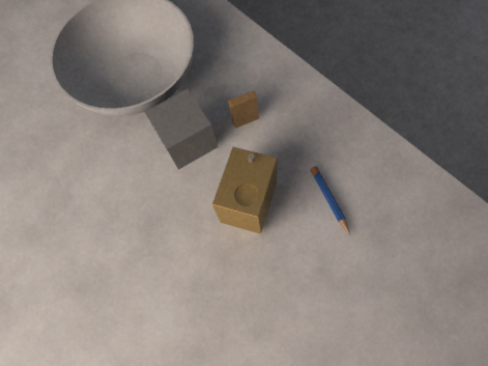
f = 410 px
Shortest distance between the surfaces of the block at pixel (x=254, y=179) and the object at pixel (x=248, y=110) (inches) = 2.4
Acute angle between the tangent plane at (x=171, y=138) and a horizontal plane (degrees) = 1
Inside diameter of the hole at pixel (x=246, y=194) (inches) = 1.0
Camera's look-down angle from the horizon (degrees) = 68
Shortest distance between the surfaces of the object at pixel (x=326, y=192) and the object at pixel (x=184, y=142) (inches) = 4.9
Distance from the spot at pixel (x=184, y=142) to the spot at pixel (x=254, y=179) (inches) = 4.1
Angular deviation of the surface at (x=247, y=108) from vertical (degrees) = 0
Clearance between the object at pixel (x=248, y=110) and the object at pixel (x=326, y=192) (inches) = 4.0
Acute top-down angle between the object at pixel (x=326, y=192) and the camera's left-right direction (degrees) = 66
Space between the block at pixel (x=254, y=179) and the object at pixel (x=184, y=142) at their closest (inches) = 1.7
